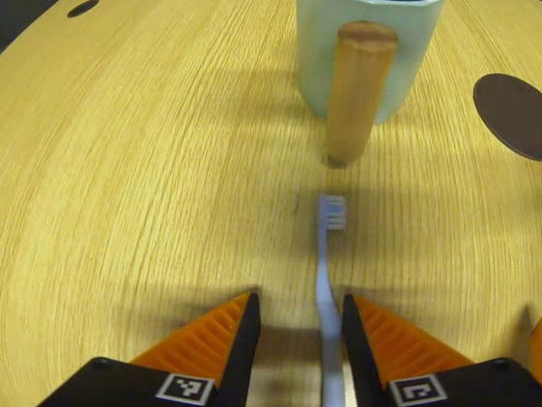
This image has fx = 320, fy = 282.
What's the depth to the spot at <296, 298>? -> Approx. 6 in.
What depth does the camera see the spot at <177, 354> at? -> Approx. 4 in.
How far away does the spot at <90, 122> sit from the point where this was shot? -> Approx. 8 in.
Which object has the greater depth, the spot at <93, 79> or the spot at <398, 123>? -> The spot at <93, 79>.
Report the depth value at the spot at <381, 219>. -> Approx. 6 in.
How far is the spot at <246, 237> from where the picture was taken? -> Approx. 6 in.
Estimate, in the real 3D scene, the distance from the spot at <246, 237> to the spot at <177, 354>. -> Approx. 3 in.
